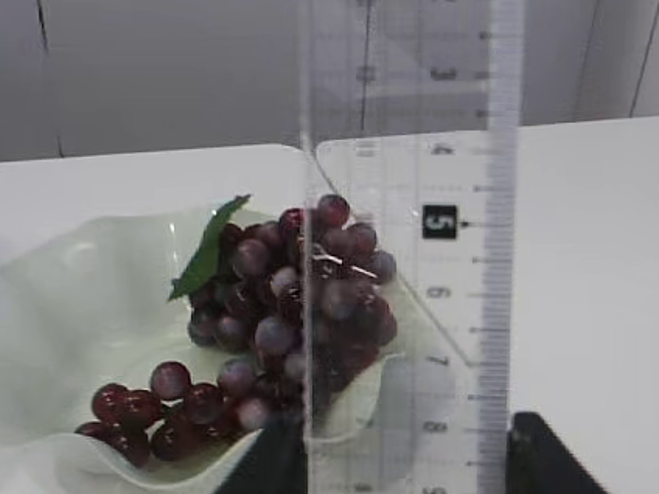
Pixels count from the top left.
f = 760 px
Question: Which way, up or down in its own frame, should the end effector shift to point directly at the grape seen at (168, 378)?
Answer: down

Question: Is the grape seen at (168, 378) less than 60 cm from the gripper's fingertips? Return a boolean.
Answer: true

